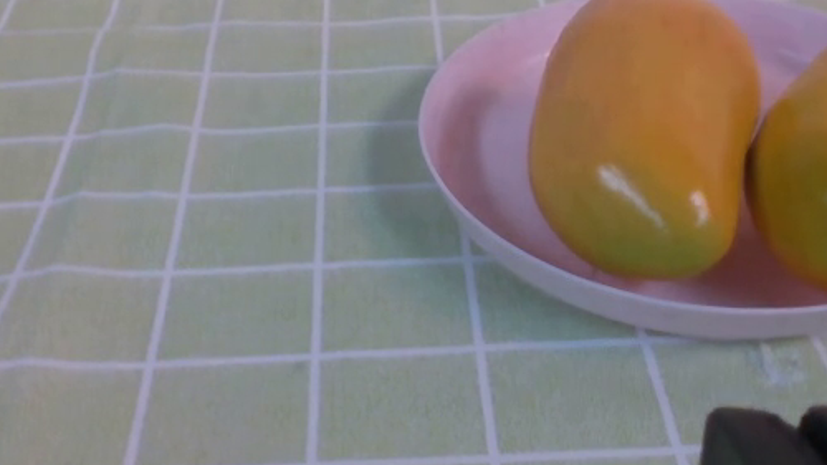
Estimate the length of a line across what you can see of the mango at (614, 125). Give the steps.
Actual size ≈ 6.2 cm
Edges: (535, 110), (746, 150)
Size in pixels = √((746 − 535)² + (150 − 110)²) = 215 px
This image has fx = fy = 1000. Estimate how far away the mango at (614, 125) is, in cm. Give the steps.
Depth = focal length × actual size / size in pixels = 1000 × 6.2 / 215 = 28.8 cm
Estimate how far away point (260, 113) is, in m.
0.387
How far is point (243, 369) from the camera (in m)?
0.287
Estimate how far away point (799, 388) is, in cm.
27.3
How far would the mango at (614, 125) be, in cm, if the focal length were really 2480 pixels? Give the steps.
Depth = focal length × actual size / size in pixels = 2480 × 6.2 / 215 = 71.5 cm
